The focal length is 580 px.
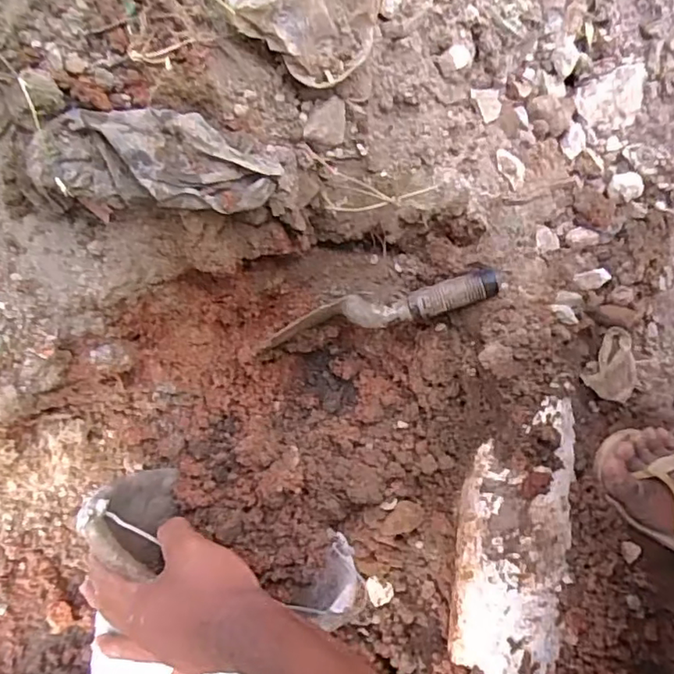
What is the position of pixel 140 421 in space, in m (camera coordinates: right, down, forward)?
(-0.205, 0.088, 0.608)

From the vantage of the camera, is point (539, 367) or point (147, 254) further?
point (539, 367)

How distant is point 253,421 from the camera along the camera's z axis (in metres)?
0.61

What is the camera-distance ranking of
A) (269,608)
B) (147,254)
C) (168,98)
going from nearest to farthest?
(269,608) < (168,98) < (147,254)

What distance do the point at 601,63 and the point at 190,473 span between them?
23.43 inches

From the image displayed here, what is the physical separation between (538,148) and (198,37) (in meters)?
0.35

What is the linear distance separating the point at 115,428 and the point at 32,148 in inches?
11.99

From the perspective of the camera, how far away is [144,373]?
0.59 m

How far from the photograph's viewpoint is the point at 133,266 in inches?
19.32

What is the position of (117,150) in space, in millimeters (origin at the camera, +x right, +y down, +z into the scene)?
(-152, -129, 405)

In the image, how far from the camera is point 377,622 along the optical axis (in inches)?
23.96

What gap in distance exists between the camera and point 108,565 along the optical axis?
1.417 ft

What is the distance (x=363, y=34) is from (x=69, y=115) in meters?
0.23

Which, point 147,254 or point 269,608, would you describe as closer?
point 269,608

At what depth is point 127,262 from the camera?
0.49m

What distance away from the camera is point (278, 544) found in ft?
1.89

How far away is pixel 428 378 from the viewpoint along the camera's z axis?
0.61 m

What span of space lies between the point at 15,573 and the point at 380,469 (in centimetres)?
38.8

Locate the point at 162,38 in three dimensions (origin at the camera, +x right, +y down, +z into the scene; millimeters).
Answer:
(-128, -219, 429)

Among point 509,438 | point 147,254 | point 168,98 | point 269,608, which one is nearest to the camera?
point 269,608

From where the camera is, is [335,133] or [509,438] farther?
[509,438]

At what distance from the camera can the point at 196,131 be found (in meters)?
0.43

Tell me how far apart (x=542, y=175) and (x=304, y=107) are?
0.855 feet
